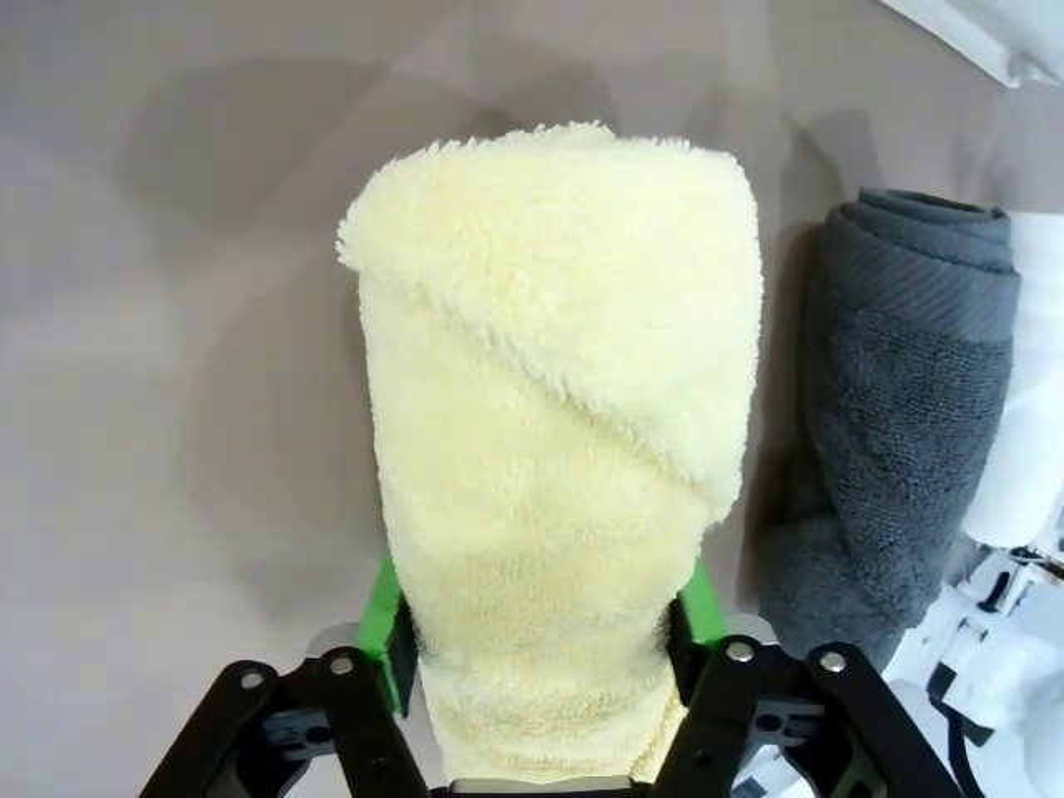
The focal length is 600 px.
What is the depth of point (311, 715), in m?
0.088
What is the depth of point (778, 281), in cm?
20.4
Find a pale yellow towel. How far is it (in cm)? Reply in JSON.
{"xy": [549, 418], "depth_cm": 9.2}
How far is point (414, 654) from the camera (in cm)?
12.4
